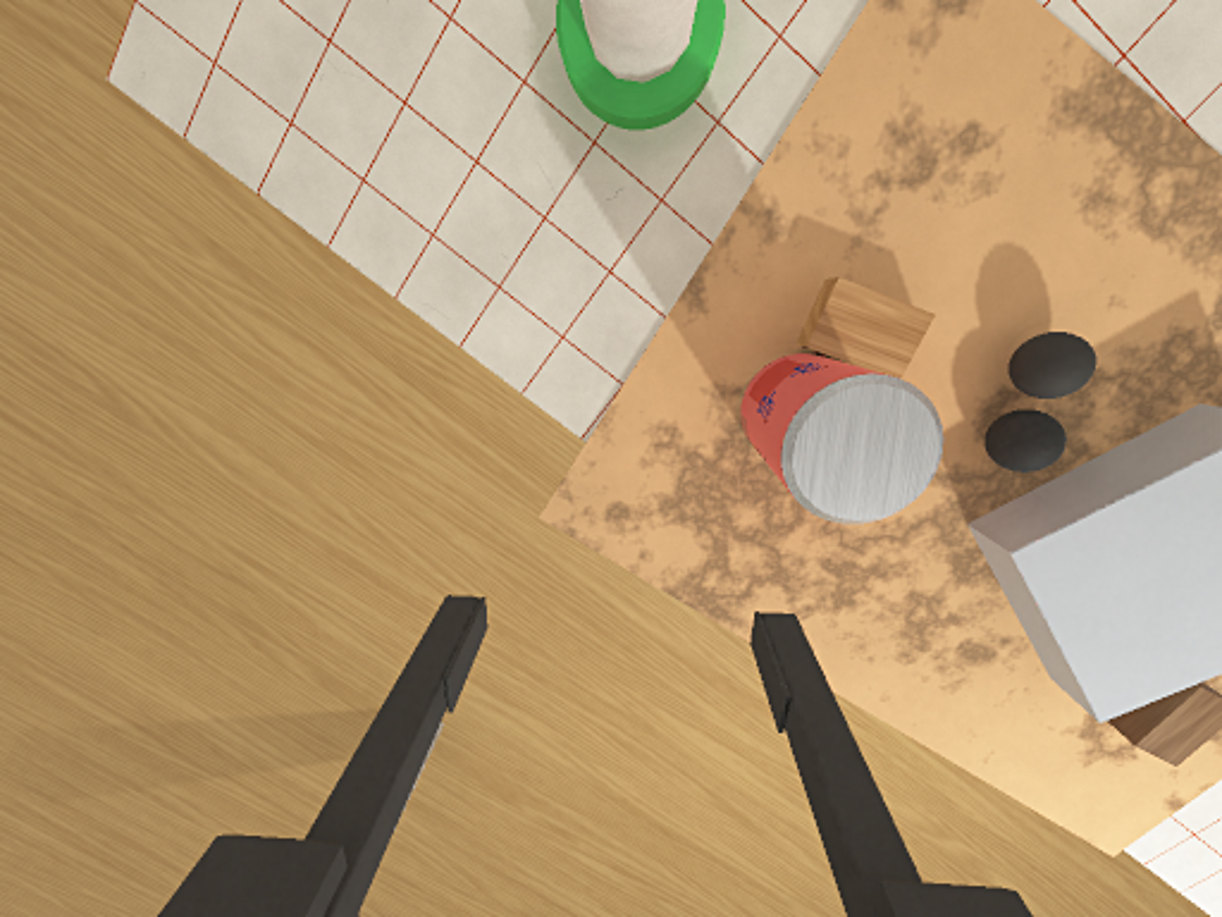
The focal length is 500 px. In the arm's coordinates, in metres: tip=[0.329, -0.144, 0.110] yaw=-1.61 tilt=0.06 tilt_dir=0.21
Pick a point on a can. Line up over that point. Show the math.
Can: at (843, 435)
Spot straight below the gripper: (630, 448)
Gap right in the image ≈ 0.098 m
Gap up in the image ≈ 0.043 m
Image right, in the arm's axes = (cos(yaw), sin(yaw)) = (cos(-1.61), sin(-1.61)) = (-0.039, -0.999)
Image up, in the arm's axes = (-sin(yaw), cos(yaw)) = (0.999, -0.039)
Move = gap right * image right + gap up * image up = 0.098 * (-0.039, -0.999) + 0.043 * (0.999, -0.039) = (0.039, -0.100) m
Target = tip + move = (0.329, -0.144) + (0.039, -0.100) = (0.368, -0.244) m
Distance to move = sqrt(0.039^2 + (-0.100)^2) = 0.107 m
Lined up to begin with (within 0.02 m)? 0.107 >= 0.02, so no
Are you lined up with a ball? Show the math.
Ball: at (1025, 440)
Spot straight below the gripper: (630, 448)
Gap right in the image ≈ 0.237 m
Gap up in the image ≈ 0.027 m
Image right, in the arm's axes = (cos(yaw), sin(yaw)) = (cos(-1.61), sin(-1.61)) = (-0.039, -0.999)
Image up, in the arm's axes = (-sin(yaw), cos(yaw)) = (0.999, -0.039)
Move = gap right * image right + gap up * image up = 0.237 * (-0.039, -0.999) + 0.027 * (0.999, -0.039) = (0.018, -0.238) m
Target = tip + move = (0.329, -0.144) + (0.018, -0.238) = (0.347, -0.382) m
Distance to move = sqrt(0.018^2 + (-0.238)^2) = 0.239 m
Lined up (within 0.02 m)? 0.239 >= 0.02, so no
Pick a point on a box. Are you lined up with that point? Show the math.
Box: at (1120, 567)
Spot straight below the gripper: (630, 448)
Gap right in the image ≈ 0.309 m
Gap up in the image ≈ -0.048 m
Image right, in the arm's axes = (cos(yaw), sin(yaw)) = (cos(-1.61), sin(-1.61)) = (-0.039, -0.999)
Image up, in the arm's axes = (-sin(yaw), cos(yaw)) = (0.999, -0.039)
Move = gap right * image right + gap up * image up = 0.309 * (-0.039, -0.999) + (-0.048) * (0.999, -0.039) = (-0.060, -0.307) m
Target = tip + move = (0.329, -0.144) + (-0.060, -0.307) = (0.269, -0.451) m
Distance to move = sqrt((-0.060)^2 + (-0.307)^2) = 0.313 m
Lined up (within 0.02 m)? 0.313 >= 0.02, so no
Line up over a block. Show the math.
Block: at (865, 328)
Spot straight below the gripper: (630, 448)
Gap right in the image ≈ 0.137 m
Gap up in the image ≈ 0.088 m
Image right, in the arm's axes = (cos(yaw), sin(yaw)) = (cos(-1.61), sin(-1.61)) = (-0.039, -0.999)
Image up, in the arm's axes = (-sin(yaw), cos(yaw)) = (0.999, -0.039)
Move = gap right * image right + gap up * image up = 0.137 * (-0.039, -0.999) + 0.088 * (0.999, -0.039) = (0.083, -0.140) m
Target = tip + move = (0.329, -0.144) + (0.083, -0.140) = (0.412, -0.284) m
Distance to move = sqrt(0.083^2 + (-0.140)^2) = 0.163 m
Lined up to begin with (within 0.02 m)? 0.163 >= 0.02, so no
